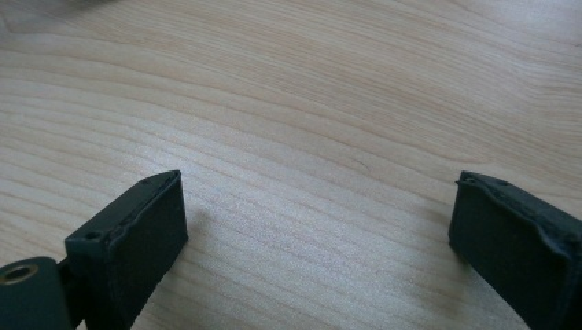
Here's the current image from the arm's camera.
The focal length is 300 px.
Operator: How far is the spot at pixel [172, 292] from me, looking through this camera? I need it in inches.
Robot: In camera coordinates, the spot at pixel [172, 292] has a depth of 3.6 inches.
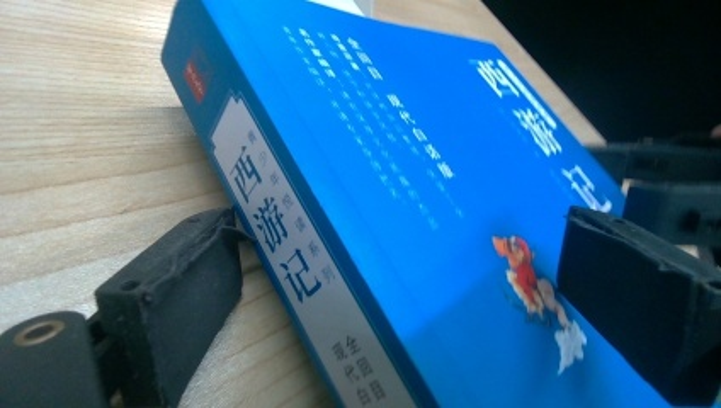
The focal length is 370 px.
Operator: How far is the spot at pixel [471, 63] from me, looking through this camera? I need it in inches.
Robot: In camera coordinates, the spot at pixel [471, 63] has a depth of 6.5 inches.
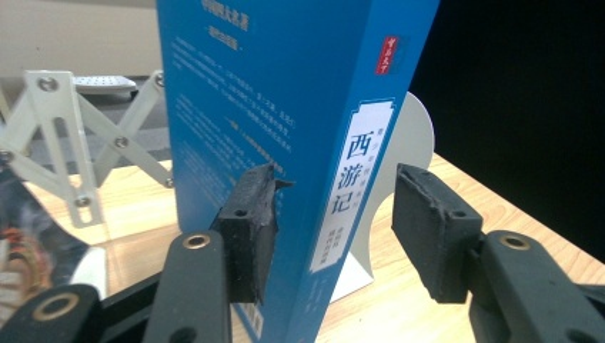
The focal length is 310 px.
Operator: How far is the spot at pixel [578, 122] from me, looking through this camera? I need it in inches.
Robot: In camera coordinates, the spot at pixel [578, 122] has a depth of 32.2 inches.
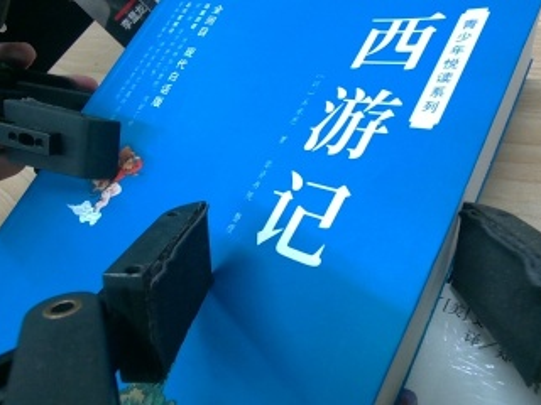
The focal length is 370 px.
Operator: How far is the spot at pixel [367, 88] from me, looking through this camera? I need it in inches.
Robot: In camera coordinates, the spot at pixel [367, 88] has a depth of 3.8 inches.
